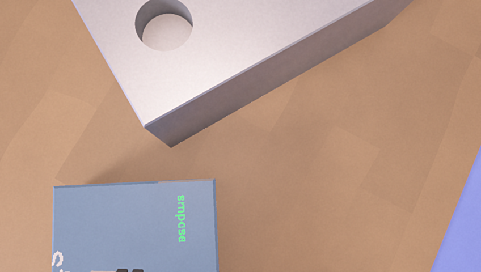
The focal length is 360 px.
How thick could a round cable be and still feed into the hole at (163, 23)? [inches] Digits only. 0.6
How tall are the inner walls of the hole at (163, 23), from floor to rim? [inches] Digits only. 0.4
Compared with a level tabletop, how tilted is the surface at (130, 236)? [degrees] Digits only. 0
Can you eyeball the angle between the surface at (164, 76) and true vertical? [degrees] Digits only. 90
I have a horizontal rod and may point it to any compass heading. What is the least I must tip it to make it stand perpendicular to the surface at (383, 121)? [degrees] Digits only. 90
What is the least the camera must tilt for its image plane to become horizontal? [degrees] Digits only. 8
